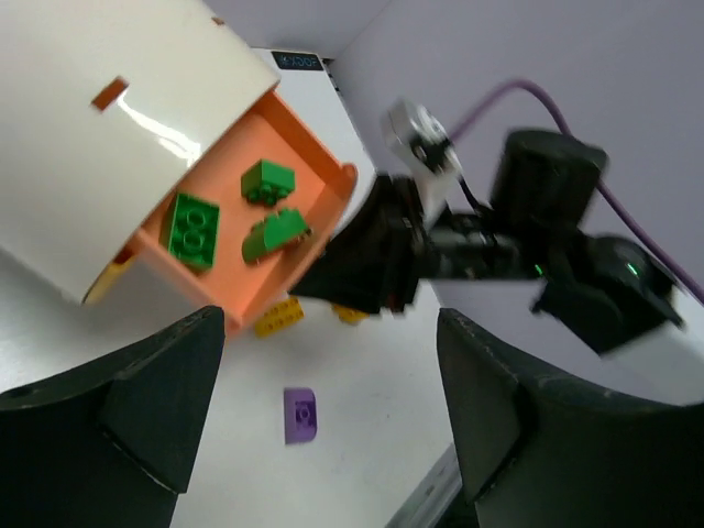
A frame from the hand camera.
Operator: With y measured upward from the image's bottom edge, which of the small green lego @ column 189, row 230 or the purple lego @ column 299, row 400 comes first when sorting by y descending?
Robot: The small green lego
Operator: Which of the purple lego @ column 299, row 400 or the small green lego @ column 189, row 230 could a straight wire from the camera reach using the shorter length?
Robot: The small green lego
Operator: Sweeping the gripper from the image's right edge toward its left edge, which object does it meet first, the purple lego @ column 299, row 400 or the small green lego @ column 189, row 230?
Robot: The purple lego
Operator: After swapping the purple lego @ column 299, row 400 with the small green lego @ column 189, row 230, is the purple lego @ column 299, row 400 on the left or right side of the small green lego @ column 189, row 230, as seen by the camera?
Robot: Left
